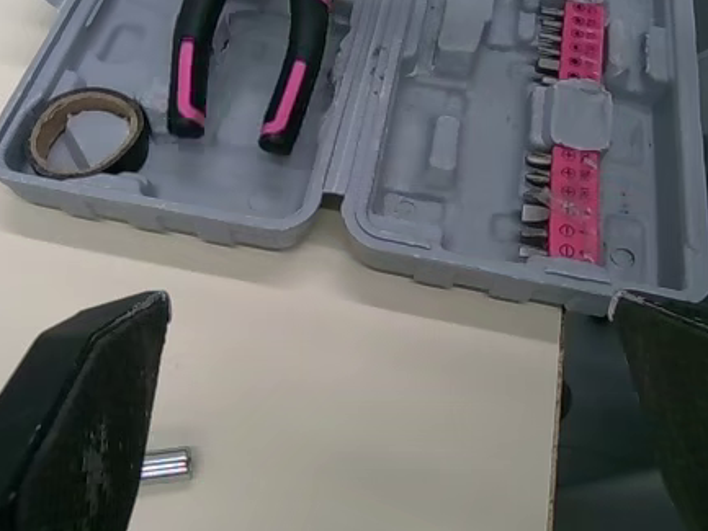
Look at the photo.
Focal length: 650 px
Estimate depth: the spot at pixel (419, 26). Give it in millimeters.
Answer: The spot at pixel (419, 26) has a depth from the camera of 253 millimeters.
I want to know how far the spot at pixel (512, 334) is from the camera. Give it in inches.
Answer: Looking through the camera, the spot at pixel (512, 334) is about 8.4 inches away.
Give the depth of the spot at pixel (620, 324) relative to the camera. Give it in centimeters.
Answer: The spot at pixel (620, 324) sits 10.1 centimeters from the camera.
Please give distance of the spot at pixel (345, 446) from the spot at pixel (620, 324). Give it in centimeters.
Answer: From the spot at pixel (345, 446) to the spot at pixel (620, 324) it is 11.4 centimeters.
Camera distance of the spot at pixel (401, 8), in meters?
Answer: The spot at pixel (401, 8) appears at a camera distance of 0.254 meters.
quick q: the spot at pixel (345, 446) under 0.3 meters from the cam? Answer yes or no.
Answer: yes
